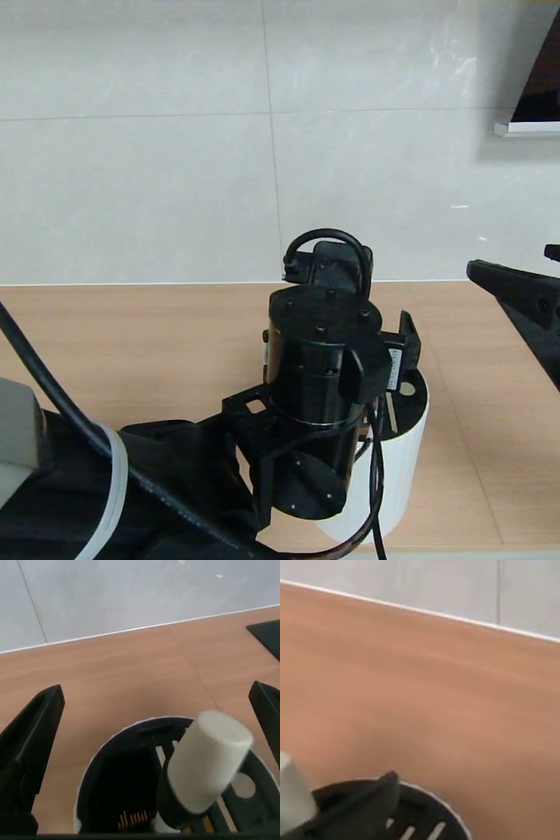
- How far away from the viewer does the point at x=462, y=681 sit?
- 78.8 cm
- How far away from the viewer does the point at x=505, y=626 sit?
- 84.0 cm
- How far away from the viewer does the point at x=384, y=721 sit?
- 74.8 cm
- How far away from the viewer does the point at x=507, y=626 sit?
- 84.0 cm
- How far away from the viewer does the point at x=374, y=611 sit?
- 92.1 cm
